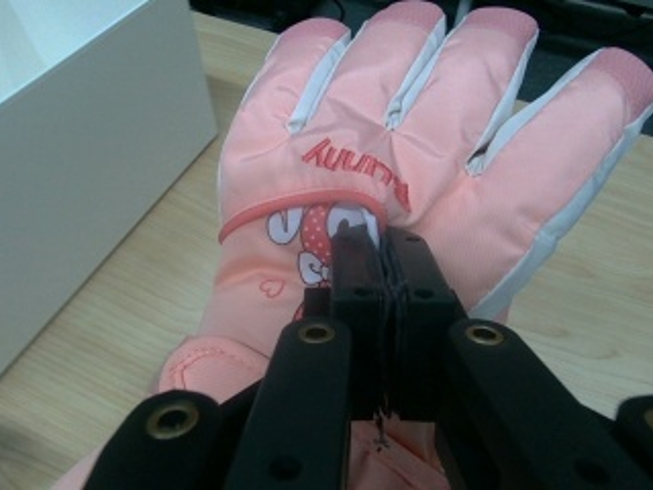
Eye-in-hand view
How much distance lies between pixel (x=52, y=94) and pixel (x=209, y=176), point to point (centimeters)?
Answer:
15.3
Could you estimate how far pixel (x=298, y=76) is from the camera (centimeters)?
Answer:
16.8
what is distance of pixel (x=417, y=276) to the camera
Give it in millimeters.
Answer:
86
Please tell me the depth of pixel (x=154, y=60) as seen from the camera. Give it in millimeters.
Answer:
306
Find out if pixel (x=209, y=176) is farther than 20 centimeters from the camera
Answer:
yes
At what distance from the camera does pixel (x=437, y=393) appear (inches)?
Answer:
3.2
